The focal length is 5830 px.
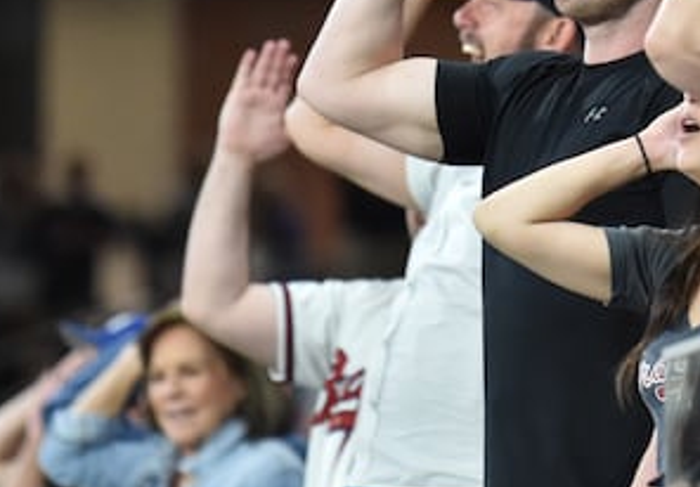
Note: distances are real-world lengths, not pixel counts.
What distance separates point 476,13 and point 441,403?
0.88 meters

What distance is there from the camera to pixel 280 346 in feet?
38.3

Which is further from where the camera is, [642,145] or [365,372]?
[365,372]

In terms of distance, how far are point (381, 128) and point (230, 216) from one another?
2.40 meters

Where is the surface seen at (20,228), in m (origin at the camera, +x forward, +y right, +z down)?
(38.08, -2.15, -0.10)

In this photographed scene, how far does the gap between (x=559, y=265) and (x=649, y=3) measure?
0.59 m

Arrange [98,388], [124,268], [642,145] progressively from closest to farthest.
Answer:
[642,145]
[98,388]
[124,268]

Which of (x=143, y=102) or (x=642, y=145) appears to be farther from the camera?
(x=143, y=102)

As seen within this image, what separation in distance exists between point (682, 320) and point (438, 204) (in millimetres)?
2131

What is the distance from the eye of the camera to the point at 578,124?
915 centimetres

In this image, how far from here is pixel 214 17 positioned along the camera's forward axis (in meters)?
47.8

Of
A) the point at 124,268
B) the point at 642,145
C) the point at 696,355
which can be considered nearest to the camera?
the point at 696,355

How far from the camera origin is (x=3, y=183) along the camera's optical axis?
1558 inches

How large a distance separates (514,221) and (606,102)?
0.47m

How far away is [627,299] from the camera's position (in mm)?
8689

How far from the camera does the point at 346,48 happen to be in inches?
368

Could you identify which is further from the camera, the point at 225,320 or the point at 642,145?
the point at 225,320

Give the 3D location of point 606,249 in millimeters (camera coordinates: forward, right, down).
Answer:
(8652, 381, 9)

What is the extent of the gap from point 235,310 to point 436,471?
1.89m

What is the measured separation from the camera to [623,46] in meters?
9.18

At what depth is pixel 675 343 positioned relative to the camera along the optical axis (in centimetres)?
768

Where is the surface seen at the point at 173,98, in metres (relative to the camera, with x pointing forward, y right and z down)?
(47.52, -1.44, -1.19)

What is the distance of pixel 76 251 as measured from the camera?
3668cm
